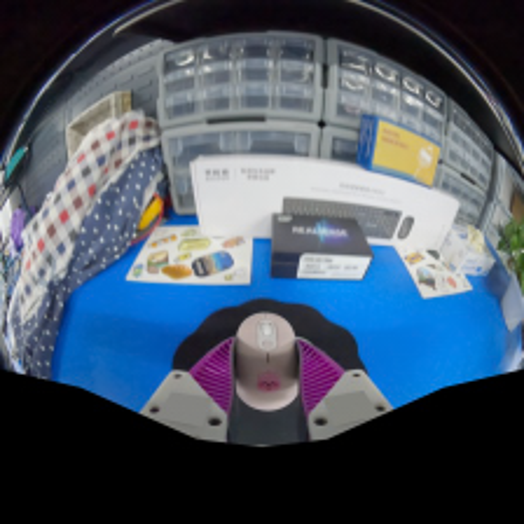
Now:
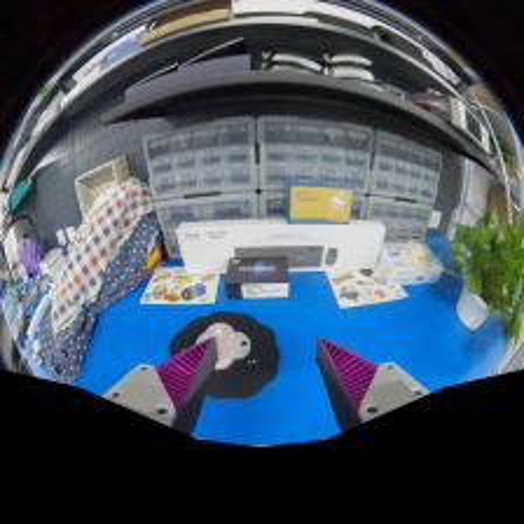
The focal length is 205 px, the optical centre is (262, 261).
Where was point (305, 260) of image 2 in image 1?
[376, 229]
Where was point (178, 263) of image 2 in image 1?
[189, 220]
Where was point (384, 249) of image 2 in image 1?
[453, 229]
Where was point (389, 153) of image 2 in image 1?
[459, 124]
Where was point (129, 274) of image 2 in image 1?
[113, 235]
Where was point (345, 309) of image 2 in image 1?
[427, 300]
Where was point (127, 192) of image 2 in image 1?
[124, 122]
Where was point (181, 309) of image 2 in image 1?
[191, 292]
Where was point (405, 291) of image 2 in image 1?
[469, 281]
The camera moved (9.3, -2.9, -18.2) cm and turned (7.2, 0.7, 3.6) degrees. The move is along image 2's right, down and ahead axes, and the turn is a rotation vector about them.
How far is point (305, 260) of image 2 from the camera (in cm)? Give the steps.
Same point in image 1: (376, 229)
Lens distortion: too large to triangulate
Estimated depth ≈ 52.3 cm
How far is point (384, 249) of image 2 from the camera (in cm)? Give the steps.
Same point in image 1: (453, 229)
Lens distortion: too large to triangulate
Estimated depth ≈ 50.3 cm
